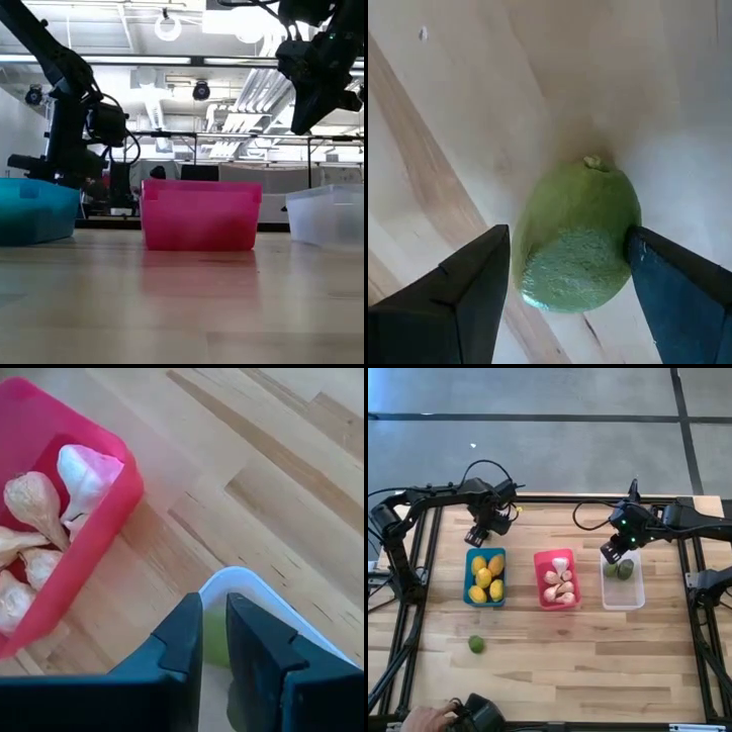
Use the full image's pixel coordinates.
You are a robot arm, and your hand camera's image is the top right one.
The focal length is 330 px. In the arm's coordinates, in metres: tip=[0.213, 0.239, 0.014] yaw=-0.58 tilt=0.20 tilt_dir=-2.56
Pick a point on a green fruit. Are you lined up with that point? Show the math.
Green fruit: pixel (575, 236)
Where the gripper would land: (574, 241)
Error right in the picture: about 0.000 m
Error up in the picture: about 0.008 m
Picture right, in the arm's axes = (cos(yaw), sin(yaw)) = (cos(-0.58), sin(-0.58)) = (0.836, -0.548)
Picture up, in the arm's axes = (-sin(yaw), cos(yaw)) = (0.548, 0.836)
Move = error right * picture right + error up * picture up = 0.000 * (0.836, -0.548) + 0.008 * (0.548, 0.836) = (0.004, 0.007) m
New position = tip + move = (0.213, 0.239) + (0.004, 0.007) = (0.217, 0.246) m
Distance to move = sqrt(0.004^2 + 0.007^2) = 0.008 m
Lined up (within 0.02 m)? 0.008 < 0.02, so yes
